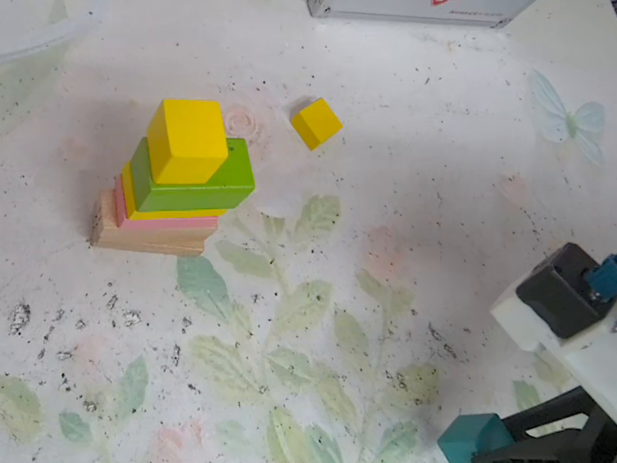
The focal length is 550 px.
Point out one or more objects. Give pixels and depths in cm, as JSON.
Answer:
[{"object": "teal cube", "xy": [464, 442], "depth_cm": 38.5}]

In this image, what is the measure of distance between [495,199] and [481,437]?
24.0 centimetres

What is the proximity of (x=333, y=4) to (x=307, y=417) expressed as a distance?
334mm

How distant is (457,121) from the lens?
1.881ft

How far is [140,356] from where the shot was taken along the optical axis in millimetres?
342

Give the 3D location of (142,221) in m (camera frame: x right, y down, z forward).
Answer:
(-0.098, -0.005, 0.306)

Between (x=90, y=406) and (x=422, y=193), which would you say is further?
(x=422, y=193)

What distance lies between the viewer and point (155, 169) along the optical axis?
0.266 metres

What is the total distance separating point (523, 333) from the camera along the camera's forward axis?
0.321 metres

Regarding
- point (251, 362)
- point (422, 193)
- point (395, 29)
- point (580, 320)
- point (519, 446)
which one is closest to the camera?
point (580, 320)

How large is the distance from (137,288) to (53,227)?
0.218ft

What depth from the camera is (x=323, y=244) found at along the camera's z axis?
17.49 inches

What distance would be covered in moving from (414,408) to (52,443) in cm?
26.0

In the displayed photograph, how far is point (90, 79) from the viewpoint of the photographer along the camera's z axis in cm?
38.1

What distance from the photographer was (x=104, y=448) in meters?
0.314

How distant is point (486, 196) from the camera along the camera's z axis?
0.559 meters

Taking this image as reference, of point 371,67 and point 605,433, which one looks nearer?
point 605,433

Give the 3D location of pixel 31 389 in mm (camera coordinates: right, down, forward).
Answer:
(-163, 87, 301)
